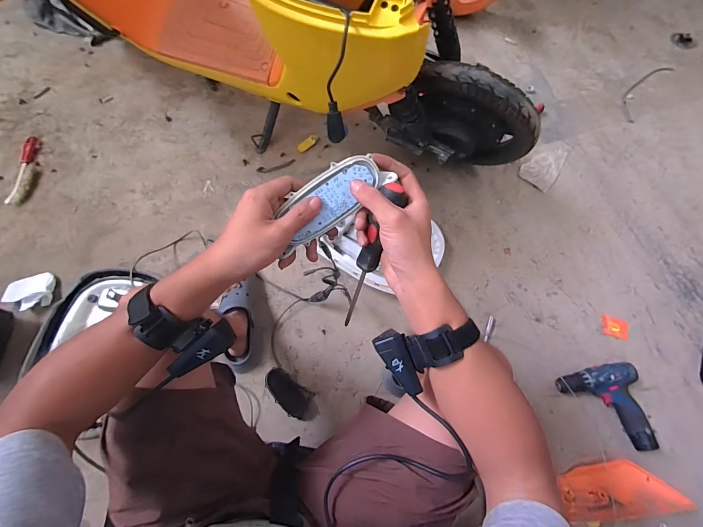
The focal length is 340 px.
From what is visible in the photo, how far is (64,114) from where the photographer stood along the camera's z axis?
102.6cm

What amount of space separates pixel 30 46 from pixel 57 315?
0.98 m

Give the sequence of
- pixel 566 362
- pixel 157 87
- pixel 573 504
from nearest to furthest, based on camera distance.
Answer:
1. pixel 573 504
2. pixel 566 362
3. pixel 157 87

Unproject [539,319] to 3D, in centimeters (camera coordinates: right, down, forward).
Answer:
(49.1, 14.5, 87.9)

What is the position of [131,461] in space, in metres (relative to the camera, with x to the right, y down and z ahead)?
(-0.241, 0.217, 0.368)

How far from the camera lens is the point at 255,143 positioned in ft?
3.35

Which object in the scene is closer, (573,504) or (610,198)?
(573,504)

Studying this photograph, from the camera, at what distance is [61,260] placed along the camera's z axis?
859 millimetres

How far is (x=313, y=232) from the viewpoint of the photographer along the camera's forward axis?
367 millimetres

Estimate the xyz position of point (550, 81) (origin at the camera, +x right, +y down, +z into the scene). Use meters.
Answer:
(0.681, -0.624, 1.151)

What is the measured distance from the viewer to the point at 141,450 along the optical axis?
0.38 meters

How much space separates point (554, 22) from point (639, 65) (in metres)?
0.34

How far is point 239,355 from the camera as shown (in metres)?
0.78

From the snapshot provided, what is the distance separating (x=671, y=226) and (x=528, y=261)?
461mm

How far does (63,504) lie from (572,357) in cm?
99.2

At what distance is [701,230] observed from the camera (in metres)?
0.98

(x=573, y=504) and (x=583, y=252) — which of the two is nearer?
(x=573, y=504)

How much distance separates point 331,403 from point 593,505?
1.982 feet

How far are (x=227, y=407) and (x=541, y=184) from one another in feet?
3.37

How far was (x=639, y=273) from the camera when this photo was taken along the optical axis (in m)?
0.93

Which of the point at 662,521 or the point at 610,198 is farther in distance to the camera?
the point at 610,198

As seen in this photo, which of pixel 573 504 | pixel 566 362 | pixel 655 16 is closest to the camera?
pixel 573 504

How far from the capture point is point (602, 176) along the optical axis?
1034 mm
